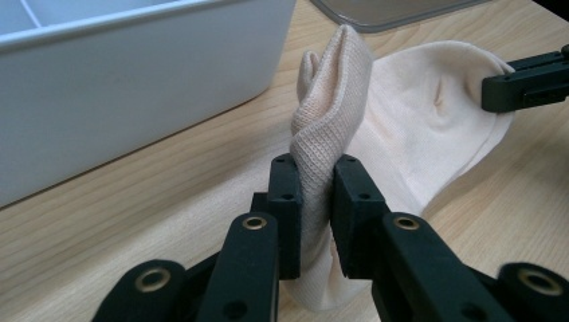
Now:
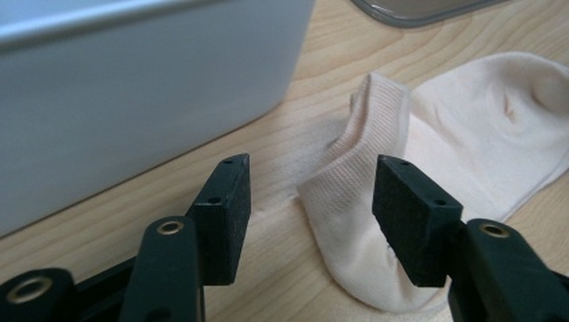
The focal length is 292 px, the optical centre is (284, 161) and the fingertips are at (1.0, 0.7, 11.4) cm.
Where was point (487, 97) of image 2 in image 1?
[421, 86]
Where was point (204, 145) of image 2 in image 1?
[211, 119]
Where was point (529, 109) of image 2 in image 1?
[458, 99]
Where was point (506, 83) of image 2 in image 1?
[442, 72]
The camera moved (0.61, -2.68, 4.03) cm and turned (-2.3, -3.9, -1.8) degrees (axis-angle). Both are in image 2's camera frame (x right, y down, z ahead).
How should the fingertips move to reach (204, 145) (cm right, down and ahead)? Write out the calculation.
Match in image 1: (211, 119)
Lens distortion: small
With the camera's turn undone = (211, 119) rotated by (2.3, 3.9, 1.8) degrees = (233, 106)
Parallax in y = 106 − 145 = -39 px
Pixels from centre = 106 − 161 = -55 px
Depth = (focal length × move down − pixels from centre × move ahead) ÷ parallax = (292 × (-2.68) − (-55) × 4.03) ÷ (-39) = (-782.56 − (-221.65)) ÷ (-39) = -560.91 ÷ (-39) = 14.4 cm
Right of the camera = (x − centre x) × depth ÷ focal length = (204 − 284) × 14.4 ÷ 292 = -3.9 cm
Down from the camera = (y − centre y) × depth ÷ focal length = (145 − 161) × 14.4 ÷ 292 = -0.8 cm
Offset = (right, down, depth) − fingertips = (-3.9, -0.8, 14.4) − (1.0, 0.7, 11.4) = (-4.9, -1.5, 3.0) cm
Is that point where the fingertips would close? no
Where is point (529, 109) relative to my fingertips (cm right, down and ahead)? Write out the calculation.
Match in image 1: (458, 99)
Lens distortion: small
With the camera's turn undone = (458, 99) rotated by (2.3, 3.9, 1.8) degrees = (490, 90)
Parallax in x = 490 − 529 = -39 px
Pixels from centre = 490 − 284 = 206 px
Depth = (focal length × move right − pixels from centre × move ahead) ÷ parallax = (292 × 0.61 − 206 × 4.03) ÷ (-39) = (178.12 − 830.18) ÷ (-39) = -652.06 ÷ (-39) = 16.7 cm
Right of the camera = (x − centre x) × depth ÷ focal length = (529 − 284) × 16.7 ÷ 292 = 14.0 cm
Down from the camera = (y − centre y) × depth ÷ focal length = (109 − 161) × 16.7 ÷ 292 = -3.0 cm
Offset = (right, down, depth) − fingertips = (14.0, -3.0, 16.7) − (1.0, 0.7, 11.4) = (13.0, -3.7, 5.3) cm
Is that point where the fingertips would close? no
